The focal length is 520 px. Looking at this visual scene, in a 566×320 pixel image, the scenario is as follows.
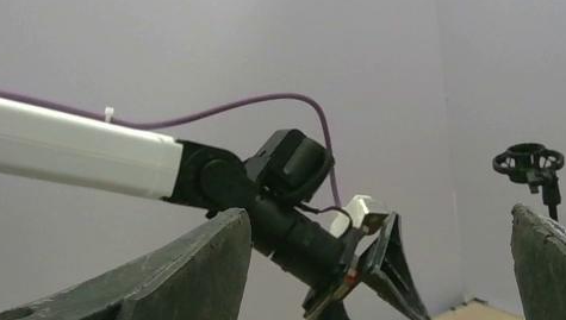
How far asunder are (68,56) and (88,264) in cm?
27.8

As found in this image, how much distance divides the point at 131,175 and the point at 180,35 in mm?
380

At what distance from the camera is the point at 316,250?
504 mm

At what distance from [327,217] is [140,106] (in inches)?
13.30

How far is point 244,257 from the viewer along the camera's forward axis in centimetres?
14.4

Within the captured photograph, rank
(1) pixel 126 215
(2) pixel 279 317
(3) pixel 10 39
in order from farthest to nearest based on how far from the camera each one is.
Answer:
(2) pixel 279 317
(1) pixel 126 215
(3) pixel 10 39

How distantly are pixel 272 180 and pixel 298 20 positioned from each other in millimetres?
412

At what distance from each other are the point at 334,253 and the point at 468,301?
60.4cm

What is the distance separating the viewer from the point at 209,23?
79.7 cm

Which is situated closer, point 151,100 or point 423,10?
point 151,100

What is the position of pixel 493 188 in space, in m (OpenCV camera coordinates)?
(0.377, 0.052, 0.880)

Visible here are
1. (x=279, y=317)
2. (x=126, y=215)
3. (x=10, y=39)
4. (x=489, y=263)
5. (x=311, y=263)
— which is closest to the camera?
(x=311, y=263)

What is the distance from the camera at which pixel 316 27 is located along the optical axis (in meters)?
0.858

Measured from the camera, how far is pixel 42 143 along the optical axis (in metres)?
0.430

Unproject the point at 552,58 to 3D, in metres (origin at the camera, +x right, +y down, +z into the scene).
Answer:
(0.405, -0.154, 0.722)

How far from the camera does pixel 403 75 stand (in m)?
0.925

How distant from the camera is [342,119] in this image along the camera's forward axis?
88.4 cm

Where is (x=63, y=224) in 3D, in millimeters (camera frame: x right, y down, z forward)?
(-281, 84, 742)

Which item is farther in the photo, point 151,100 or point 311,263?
point 151,100

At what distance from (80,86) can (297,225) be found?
39.5cm

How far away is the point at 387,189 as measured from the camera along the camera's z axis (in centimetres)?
92.2

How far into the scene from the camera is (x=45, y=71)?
72.6 centimetres
